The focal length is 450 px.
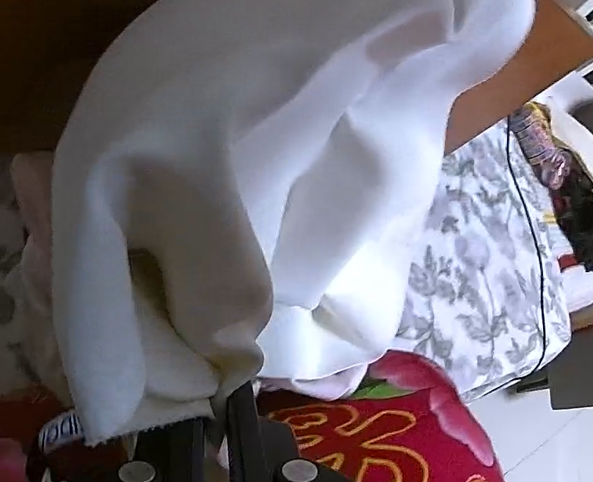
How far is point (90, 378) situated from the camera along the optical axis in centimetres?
8.2

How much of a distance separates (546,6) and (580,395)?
3.666 ft

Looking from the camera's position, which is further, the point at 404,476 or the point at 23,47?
the point at 404,476

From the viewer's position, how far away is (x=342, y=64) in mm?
86

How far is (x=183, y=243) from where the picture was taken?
0.086 meters

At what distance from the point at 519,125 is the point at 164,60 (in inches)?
28.37

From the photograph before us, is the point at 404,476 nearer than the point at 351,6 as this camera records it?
No

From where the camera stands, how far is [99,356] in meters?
0.082

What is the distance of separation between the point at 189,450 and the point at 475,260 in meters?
0.462

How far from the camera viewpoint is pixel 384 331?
0.716 feet

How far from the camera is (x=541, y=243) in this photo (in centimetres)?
59.5

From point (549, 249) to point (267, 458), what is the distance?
65.3cm

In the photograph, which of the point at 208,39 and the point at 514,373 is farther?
the point at 514,373

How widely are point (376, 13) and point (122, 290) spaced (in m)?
0.075

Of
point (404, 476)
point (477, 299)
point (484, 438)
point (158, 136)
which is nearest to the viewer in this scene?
point (158, 136)

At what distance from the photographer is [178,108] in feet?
0.255

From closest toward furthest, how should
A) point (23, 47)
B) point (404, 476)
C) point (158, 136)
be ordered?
1. point (158, 136)
2. point (23, 47)
3. point (404, 476)

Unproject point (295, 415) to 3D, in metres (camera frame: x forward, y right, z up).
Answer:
(0.182, 0.001, -0.074)

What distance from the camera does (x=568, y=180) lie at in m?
0.683

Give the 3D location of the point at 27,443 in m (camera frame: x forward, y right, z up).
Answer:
(0.115, -0.084, -0.066)

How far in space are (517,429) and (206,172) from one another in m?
1.263

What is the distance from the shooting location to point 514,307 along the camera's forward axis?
19.80 inches

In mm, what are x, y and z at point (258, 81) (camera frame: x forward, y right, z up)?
(81, -6, 30)
